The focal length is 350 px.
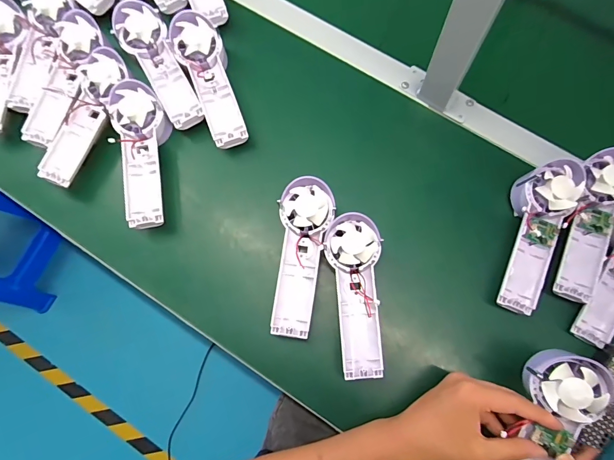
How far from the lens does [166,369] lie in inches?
42.26

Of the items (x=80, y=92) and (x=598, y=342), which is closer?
(x=598, y=342)

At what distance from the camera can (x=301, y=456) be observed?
1.106 ft

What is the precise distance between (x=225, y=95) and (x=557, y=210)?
0.42 metres

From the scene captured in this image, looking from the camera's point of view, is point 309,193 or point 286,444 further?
point 286,444

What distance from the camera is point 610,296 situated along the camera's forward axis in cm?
37.7

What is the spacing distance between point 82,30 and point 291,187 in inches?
13.64

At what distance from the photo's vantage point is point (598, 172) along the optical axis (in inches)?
15.24

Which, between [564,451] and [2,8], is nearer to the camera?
[564,451]

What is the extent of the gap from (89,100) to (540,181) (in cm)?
55.7

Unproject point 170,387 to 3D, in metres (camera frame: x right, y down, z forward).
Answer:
(-0.410, 0.481, 1.061)

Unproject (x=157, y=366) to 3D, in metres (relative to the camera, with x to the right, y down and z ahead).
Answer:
(-0.455, 0.422, 1.079)

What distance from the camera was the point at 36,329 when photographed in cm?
114.6

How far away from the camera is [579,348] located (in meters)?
0.38

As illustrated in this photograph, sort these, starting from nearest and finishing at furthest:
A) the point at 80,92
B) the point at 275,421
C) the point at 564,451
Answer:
the point at 564,451 < the point at 80,92 < the point at 275,421

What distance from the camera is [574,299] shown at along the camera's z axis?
37.5cm

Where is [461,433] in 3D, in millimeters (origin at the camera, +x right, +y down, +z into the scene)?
(139, 183, 297)

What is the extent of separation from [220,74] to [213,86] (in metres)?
0.02

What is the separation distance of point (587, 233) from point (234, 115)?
443mm

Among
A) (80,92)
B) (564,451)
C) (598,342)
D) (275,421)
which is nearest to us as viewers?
(564,451)

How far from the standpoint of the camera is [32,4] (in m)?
0.50

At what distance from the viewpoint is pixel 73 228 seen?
0.46m

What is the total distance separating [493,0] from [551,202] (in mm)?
211
